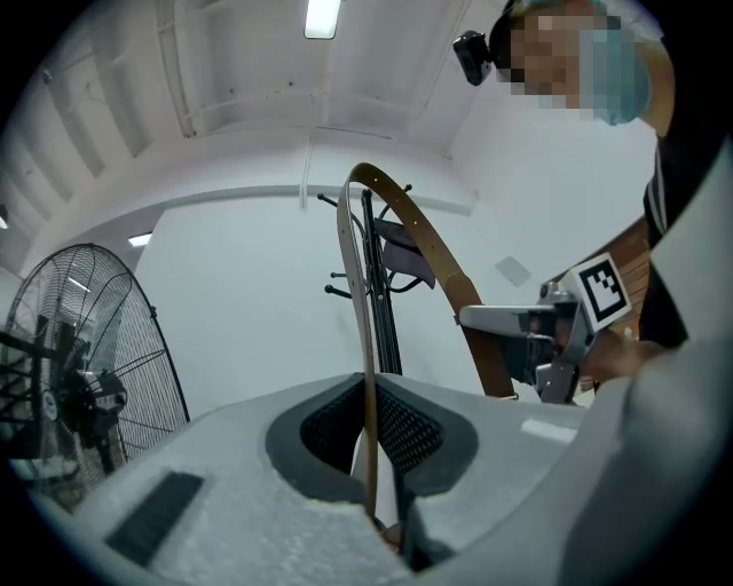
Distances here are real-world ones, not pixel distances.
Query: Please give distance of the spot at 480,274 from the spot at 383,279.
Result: About 87.7 cm, straight-line.
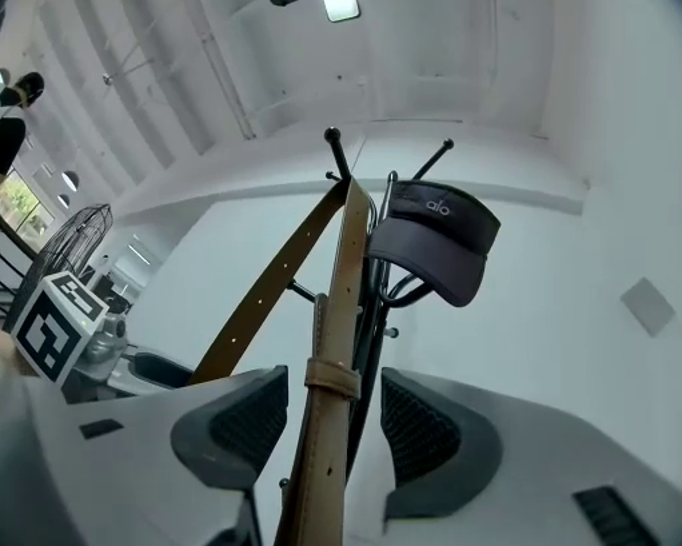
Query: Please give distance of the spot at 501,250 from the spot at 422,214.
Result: About 65.7 cm, straight-line.
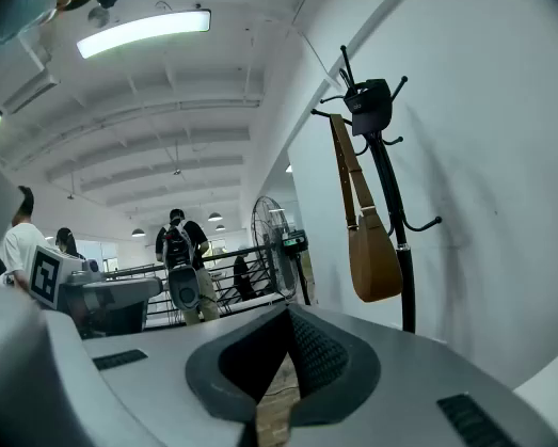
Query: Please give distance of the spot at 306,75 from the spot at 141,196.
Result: About 523.0 cm, straight-line.
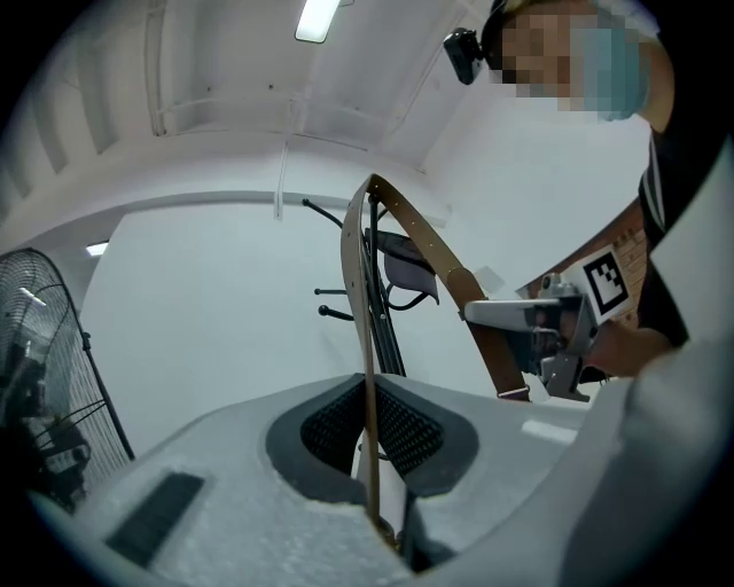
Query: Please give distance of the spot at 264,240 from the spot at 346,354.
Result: About 62.3 cm, straight-line.
